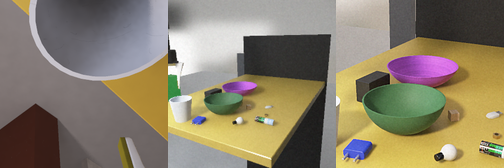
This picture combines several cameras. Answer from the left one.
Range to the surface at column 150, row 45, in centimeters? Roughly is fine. 16 cm
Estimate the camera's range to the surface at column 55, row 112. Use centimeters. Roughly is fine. 162 cm
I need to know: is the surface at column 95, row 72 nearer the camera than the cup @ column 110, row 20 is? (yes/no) Yes
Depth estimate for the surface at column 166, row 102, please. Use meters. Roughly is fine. 0.30 m
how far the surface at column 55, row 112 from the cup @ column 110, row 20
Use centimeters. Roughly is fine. 146 cm
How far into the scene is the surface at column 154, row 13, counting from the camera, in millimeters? 162 mm
